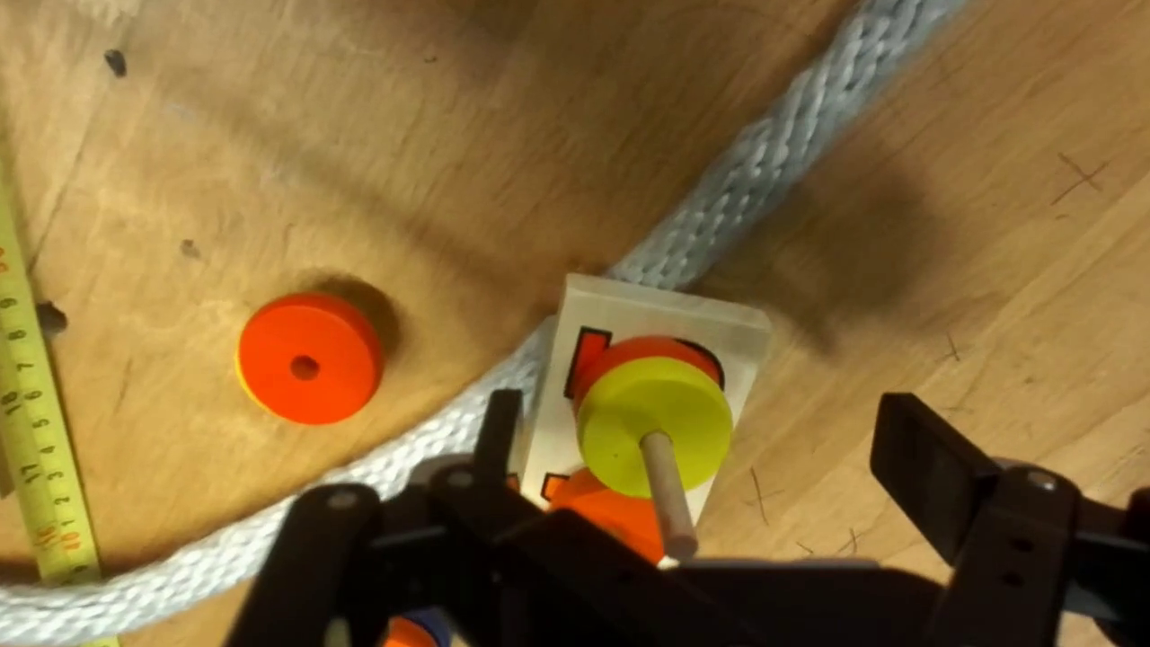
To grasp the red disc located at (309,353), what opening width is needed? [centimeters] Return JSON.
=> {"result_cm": 3.6}
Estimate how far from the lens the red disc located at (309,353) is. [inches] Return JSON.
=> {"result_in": 6.7}
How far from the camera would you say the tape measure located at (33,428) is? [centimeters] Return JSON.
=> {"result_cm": 19.4}
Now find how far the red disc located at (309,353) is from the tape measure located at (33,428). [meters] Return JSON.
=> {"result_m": 0.096}
